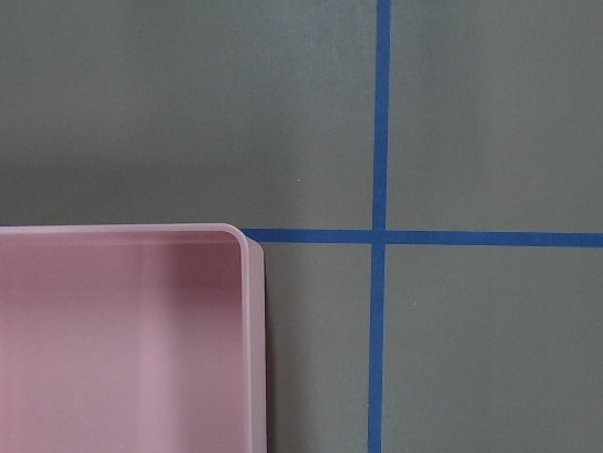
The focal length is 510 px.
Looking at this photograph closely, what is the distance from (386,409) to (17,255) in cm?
30.7

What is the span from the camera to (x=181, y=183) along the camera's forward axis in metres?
0.392

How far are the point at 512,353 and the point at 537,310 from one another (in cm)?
3.7

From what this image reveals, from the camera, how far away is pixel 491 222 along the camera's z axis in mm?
370

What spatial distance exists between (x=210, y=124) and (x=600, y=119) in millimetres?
288

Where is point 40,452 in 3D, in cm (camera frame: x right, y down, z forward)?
(-20.2, 17.5, 39.6)

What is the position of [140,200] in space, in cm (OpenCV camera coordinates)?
(-12.4, -2.0, 39.5)

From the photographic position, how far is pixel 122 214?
0.397 meters

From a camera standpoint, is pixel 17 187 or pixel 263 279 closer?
pixel 263 279

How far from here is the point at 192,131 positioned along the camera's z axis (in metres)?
0.393

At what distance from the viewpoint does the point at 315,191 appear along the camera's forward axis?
38.3 cm

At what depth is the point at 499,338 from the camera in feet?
1.207

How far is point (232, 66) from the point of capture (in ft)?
1.282

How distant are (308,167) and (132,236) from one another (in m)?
0.143

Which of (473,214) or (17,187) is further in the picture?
(17,187)

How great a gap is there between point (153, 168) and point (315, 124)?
5.07 inches

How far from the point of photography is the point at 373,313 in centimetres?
37.7

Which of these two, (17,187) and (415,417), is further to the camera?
(17,187)

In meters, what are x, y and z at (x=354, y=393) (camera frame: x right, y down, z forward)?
(0.040, 0.125, 0.377)

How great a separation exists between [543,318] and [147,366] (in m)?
0.298

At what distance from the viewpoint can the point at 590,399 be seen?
361 millimetres
